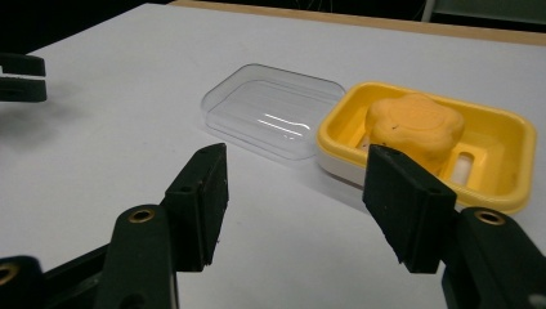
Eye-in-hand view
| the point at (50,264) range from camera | 8 inches |
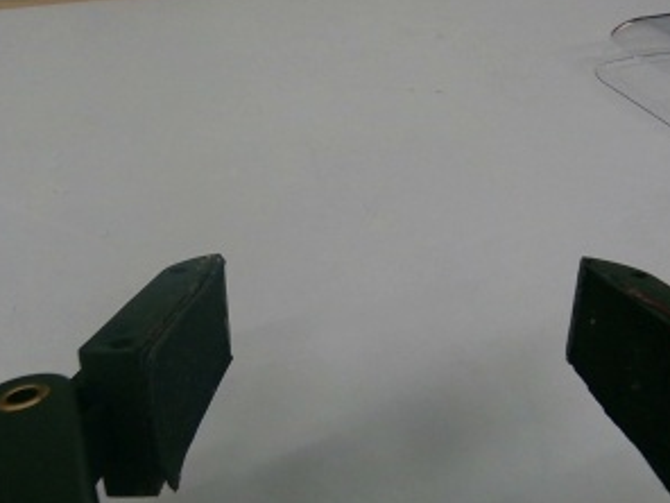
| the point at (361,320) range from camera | 8 inches |
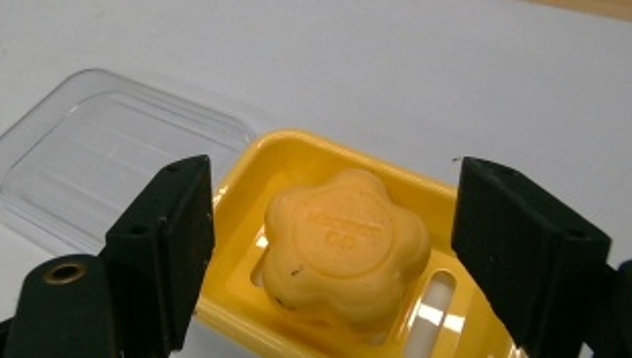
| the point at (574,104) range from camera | 10 inches |
